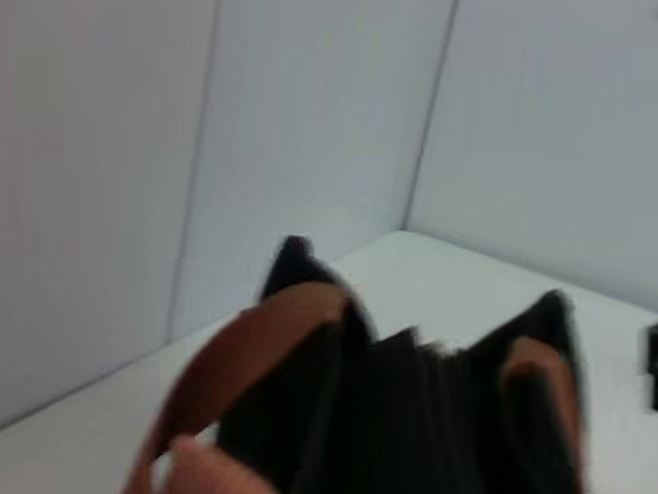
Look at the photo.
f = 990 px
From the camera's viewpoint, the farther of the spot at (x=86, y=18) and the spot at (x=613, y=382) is the spot at (x=613, y=382).
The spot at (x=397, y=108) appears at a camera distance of nine hundred nineteen millimetres.
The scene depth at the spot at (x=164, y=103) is five hundred ninety millimetres.
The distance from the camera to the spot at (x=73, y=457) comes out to five hundred thirty-three millimetres.
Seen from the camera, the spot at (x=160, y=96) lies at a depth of five hundred eighty-four millimetres.
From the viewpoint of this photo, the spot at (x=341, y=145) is eight hundred thirty-one millimetres away.
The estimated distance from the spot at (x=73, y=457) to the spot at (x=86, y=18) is two hundred thirty-two millimetres.
